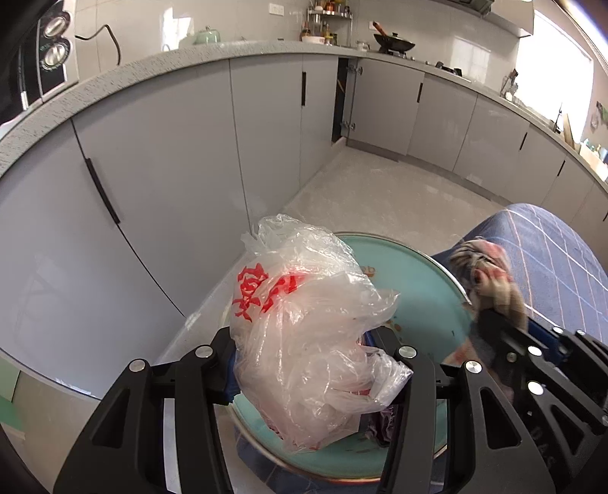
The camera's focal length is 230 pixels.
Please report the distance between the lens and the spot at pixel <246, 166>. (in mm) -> Roughly 690 millimetres from the viewpoint.
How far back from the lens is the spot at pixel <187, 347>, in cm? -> I'd estimate 65.6 centimetres.
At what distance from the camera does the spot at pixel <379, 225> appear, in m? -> I'd estimate 1.127 metres.
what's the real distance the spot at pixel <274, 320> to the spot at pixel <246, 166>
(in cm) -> About 70.2 centimetres.
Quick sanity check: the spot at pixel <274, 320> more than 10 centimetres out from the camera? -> No
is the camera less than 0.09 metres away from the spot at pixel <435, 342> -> No
